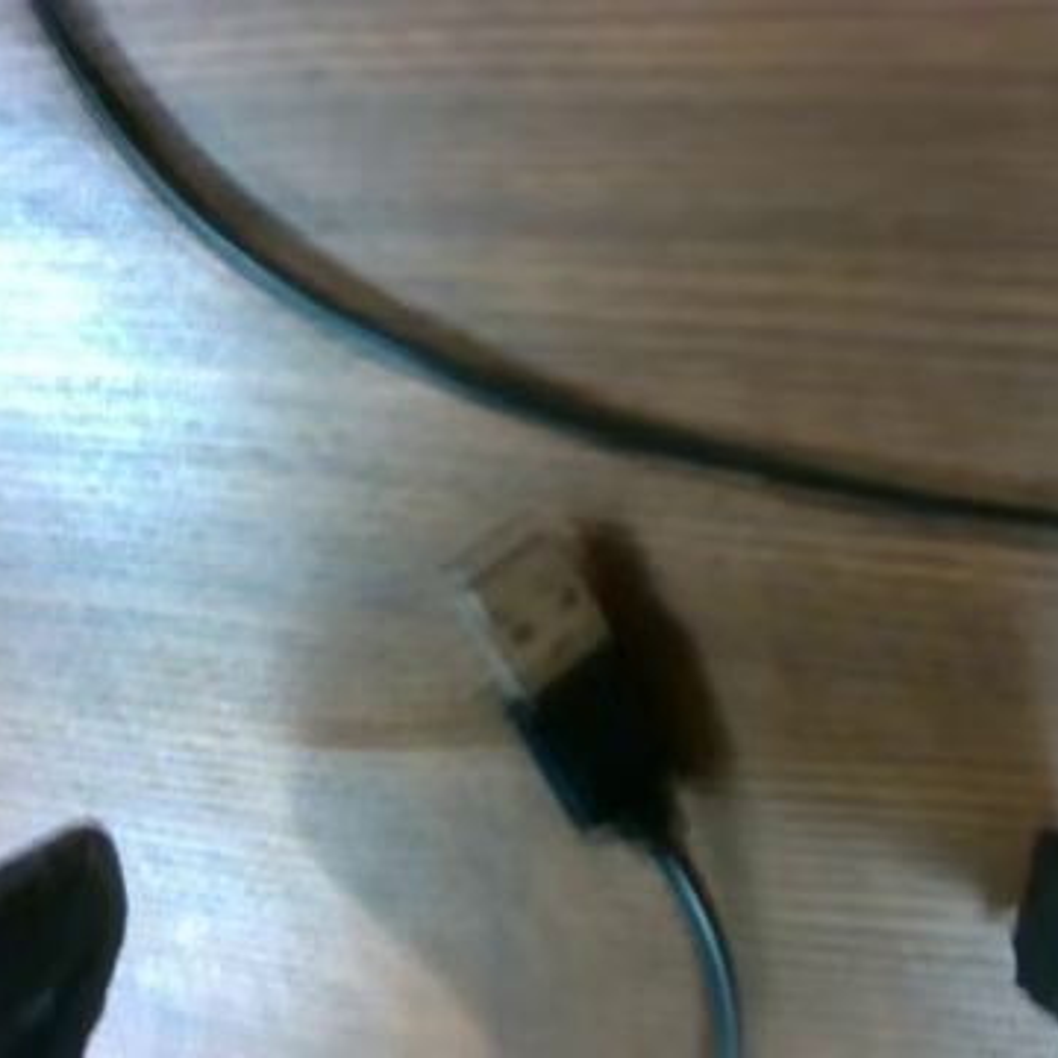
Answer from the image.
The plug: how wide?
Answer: 0.013 m
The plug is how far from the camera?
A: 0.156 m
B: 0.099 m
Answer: B
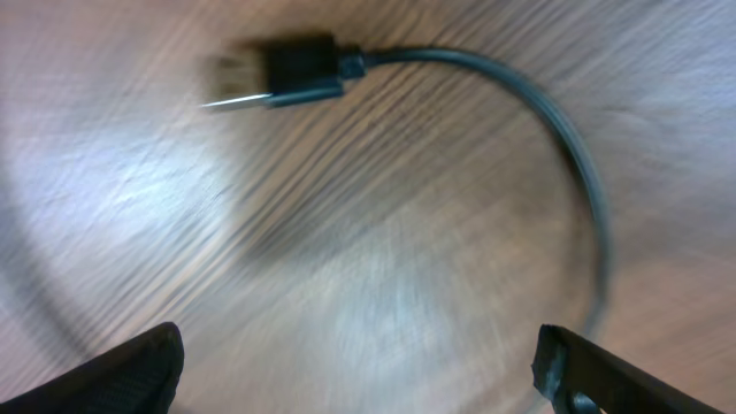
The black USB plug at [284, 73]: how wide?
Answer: 0.015 m
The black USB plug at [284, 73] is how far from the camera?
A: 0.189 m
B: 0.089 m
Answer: B
